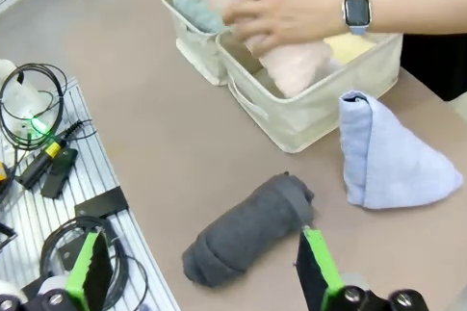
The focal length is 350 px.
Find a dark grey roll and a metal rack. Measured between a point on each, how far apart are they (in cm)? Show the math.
Dark grey roll: pixel (251, 229), depth ~ 45.8 cm
Metal rack: pixel (97, 163), depth ~ 88.5 cm
Offset in the image plane ~ 35.3 cm
Depth offset = 88.5 - 45.8 = 42.7 cm
Distance = sqrt(offset in the image plane**2 + depth offset**2) = sqrt(35.3**2 + 42.7**2) = 55.4 cm
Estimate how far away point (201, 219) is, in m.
0.565
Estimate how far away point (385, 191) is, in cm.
45.0
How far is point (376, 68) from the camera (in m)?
0.528
